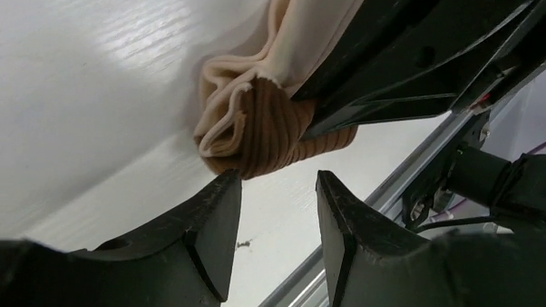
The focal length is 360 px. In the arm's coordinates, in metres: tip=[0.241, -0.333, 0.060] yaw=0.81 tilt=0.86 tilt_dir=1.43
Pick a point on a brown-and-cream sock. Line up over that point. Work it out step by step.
Brown-and-cream sock: at (272, 132)
Spot straight below the gripper: (251, 160)
Offset right in the picture ≈ 0.011 m
Offset up in the picture ≈ 0.012 m
Picture right, in the arm's axes = (cos(yaw), sin(yaw)) = (cos(0.81), sin(0.81)) = (0.689, 0.724)
Picture up, in the arm's axes = (-sin(yaw), cos(yaw)) = (-0.724, 0.689)
Move = offset right · picture right + offset up · picture up = 0.011 · (0.689, 0.724) + 0.012 · (-0.724, 0.689) = (-0.001, 0.016) m
New position = tip + move = (0.241, -0.333) + (-0.001, 0.016) = (0.240, -0.317) m
Distance to move = √((-0.001)² + 0.016²) = 0.016 m
Lined up before moving (within 0.02 m)? 0.016 < 0.02, so yes
